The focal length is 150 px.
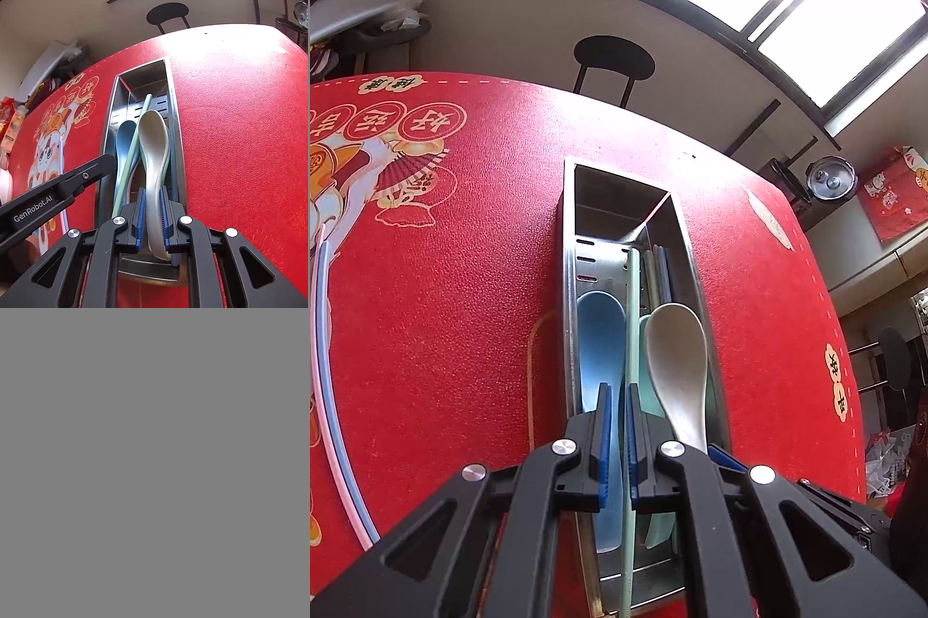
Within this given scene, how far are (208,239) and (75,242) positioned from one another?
6.7cm

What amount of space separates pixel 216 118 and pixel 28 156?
21.72 inches

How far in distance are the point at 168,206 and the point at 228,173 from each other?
87 millimetres

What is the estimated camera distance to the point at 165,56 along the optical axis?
0.872 ft

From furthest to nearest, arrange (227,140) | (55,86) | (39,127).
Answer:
(55,86)
(39,127)
(227,140)

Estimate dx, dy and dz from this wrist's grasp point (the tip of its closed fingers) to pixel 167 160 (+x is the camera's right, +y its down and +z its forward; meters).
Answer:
(0.014, -0.034, 0.006)

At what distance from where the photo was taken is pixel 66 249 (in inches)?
2.01

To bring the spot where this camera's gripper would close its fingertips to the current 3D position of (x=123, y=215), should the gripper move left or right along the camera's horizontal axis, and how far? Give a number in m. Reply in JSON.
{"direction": "left", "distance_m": 0.018}

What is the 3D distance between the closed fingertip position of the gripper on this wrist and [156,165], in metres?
0.030

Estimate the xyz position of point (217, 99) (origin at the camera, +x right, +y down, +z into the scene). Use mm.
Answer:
(88, -76, 180)

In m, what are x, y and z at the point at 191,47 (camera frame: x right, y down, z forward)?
(0.084, -0.233, 0.250)

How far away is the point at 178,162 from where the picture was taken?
0.124 meters

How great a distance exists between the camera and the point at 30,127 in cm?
47.2

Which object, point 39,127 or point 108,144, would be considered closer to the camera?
point 108,144

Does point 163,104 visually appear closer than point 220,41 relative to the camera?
Yes

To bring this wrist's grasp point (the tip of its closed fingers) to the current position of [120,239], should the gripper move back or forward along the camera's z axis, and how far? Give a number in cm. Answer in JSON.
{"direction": "back", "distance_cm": 6.3}

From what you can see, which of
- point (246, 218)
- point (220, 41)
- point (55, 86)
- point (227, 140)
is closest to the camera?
point (246, 218)

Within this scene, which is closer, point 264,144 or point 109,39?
point 264,144

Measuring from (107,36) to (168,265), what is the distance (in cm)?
127.9

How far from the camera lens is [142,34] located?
0.821 m

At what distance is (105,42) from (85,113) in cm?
99.2

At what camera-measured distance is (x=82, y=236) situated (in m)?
0.063

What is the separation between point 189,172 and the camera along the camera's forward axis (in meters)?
0.159

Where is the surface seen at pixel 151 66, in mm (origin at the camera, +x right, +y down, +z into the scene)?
(-3, -141, 206)

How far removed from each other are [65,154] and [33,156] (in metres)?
0.209

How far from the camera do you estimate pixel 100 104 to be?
0.277m

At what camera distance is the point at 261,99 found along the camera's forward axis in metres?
0.154
